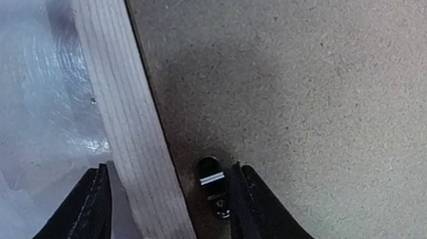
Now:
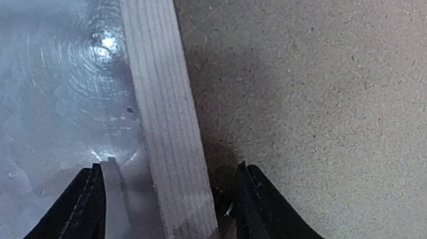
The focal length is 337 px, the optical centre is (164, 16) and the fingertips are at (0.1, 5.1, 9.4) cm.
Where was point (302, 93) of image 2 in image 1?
[270, 85]
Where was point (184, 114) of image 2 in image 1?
[144, 116]
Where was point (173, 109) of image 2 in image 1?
[134, 112]
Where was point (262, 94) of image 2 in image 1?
[228, 89]
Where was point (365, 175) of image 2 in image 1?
[347, 164]
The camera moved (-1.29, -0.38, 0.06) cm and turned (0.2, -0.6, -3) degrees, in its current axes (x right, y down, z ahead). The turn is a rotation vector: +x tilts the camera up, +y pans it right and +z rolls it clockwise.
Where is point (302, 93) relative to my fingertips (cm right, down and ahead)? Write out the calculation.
Same point in image 1: (270, 85)
Lens distortion: too large to triangulate
Depth by eye ≈ 10.1 cm
Right of the camera ≈ 4.5 cm
Down from the camera ≈ 2.5 cm
From the fingertips = (right, down, depth) − fingertips = (4.5, 2.5, 10.1) − (0.1, 5.1, 9.4) = (4.4, -2.6, 0.7) cm
Is that point where the fingertips would close? no
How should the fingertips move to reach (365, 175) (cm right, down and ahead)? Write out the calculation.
Same point in image 1: (347, 164)
Lens distortion: too large to triangulate
Depth by eye ≈ 9.6 cm
Right of the camera ≈ 7.2 cm
Down from the camera ≈ 5.7 cm
From the fingertips = (right, down, depth) − fingertips = (7.2, 5.7, 9.6) − (0.1, 5.1, 9.4) = (7.1, 0.6, 0.2) cm
Is that point where the fingertips would close? no
